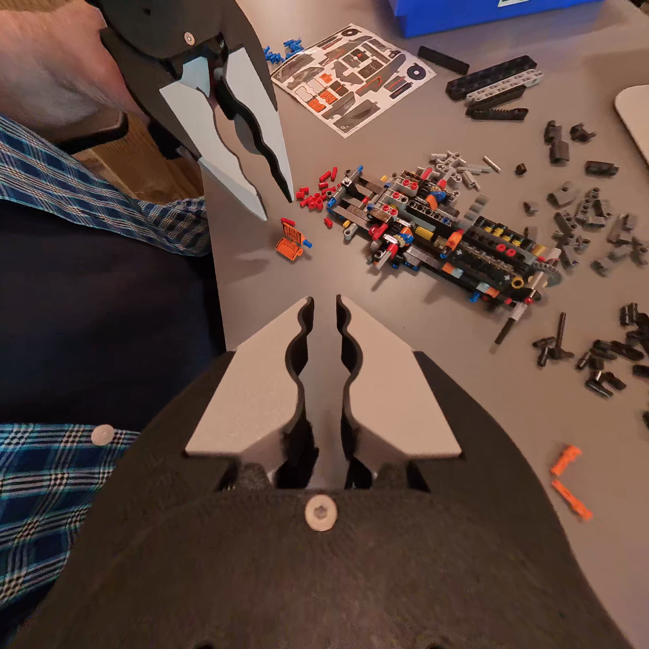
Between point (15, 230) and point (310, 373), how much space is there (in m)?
0.211

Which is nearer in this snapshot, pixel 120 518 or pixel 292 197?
pixel 120 518

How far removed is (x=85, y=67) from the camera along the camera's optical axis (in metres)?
0.195

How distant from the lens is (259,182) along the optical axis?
30.5 cm

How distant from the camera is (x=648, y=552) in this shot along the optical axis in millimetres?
173

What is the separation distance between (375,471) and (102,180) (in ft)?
1.089

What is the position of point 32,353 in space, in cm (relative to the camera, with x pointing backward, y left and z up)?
(-14.6, 15.6, -1.6)

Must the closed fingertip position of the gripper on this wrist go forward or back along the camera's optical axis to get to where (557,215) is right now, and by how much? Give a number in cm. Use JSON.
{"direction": "forward", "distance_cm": 10.2}

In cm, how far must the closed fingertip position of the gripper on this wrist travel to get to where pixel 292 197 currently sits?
14.0

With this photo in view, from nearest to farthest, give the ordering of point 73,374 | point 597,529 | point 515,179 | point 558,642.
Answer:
1. point 558,642
2. point 73,374
3. point 597,529
4. point 515,179

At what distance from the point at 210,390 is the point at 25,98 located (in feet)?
1.122

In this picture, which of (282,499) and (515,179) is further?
(515,179)

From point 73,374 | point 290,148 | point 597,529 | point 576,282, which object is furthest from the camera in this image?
point 290,148

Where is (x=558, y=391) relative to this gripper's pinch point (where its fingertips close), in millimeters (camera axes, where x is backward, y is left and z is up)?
(-57, -179, -67)

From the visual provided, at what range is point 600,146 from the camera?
281 mm

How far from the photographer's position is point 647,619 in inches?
6.43

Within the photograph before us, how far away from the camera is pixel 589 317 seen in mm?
225

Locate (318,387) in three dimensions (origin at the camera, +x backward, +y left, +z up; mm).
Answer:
(-226, 5, -53)

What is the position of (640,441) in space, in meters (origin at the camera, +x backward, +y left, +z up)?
(-0.193, -0.224, -0.083)

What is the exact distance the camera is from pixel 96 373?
0.556 feet

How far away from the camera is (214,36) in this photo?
178 millimetres

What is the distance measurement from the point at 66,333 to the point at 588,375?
36.3cm

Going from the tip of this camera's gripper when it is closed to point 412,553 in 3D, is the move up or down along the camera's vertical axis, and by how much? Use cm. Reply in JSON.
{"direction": "down", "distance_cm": 5.2}

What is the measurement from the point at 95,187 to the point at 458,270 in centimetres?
32.1

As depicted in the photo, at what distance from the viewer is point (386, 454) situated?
0.217 ft

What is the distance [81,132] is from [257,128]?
0.279 m

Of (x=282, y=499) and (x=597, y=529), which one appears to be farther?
(x=597, y=529)
